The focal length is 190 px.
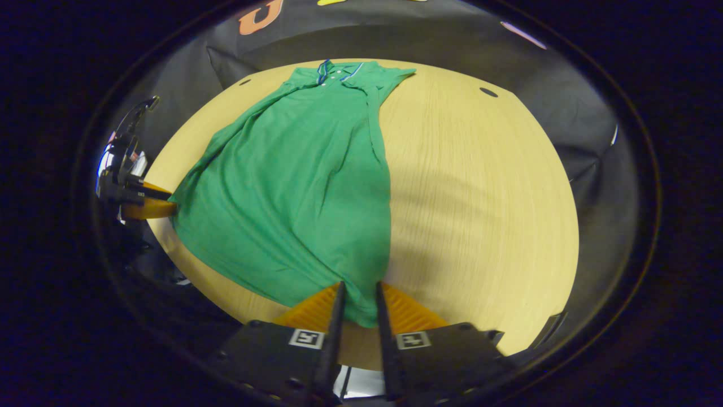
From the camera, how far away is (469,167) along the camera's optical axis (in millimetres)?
194

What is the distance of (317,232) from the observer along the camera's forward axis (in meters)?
0.17

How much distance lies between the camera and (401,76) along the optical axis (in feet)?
0.97

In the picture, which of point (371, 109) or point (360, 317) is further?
point (371, 109)

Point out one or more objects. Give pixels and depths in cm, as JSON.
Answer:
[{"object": "green shirt", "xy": [305, 186], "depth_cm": 18.9}]

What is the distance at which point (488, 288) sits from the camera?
133 millimetres

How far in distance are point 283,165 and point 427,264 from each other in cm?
20.4

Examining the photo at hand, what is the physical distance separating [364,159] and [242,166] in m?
0.17

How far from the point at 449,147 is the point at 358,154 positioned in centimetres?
12.4

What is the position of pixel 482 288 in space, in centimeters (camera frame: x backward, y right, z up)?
(-13.4, 12.1, -9.1)

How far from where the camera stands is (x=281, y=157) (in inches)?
8.17

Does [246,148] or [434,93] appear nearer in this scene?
[246,148]

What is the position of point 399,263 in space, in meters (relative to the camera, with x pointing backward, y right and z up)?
(-0.153, 0.034, -0.056)

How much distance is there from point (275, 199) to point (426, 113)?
0.875ft

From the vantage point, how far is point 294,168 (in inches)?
7.85

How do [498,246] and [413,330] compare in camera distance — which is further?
[498,246]

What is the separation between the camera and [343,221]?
6.67 inches

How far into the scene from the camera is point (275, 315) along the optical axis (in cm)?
13.6
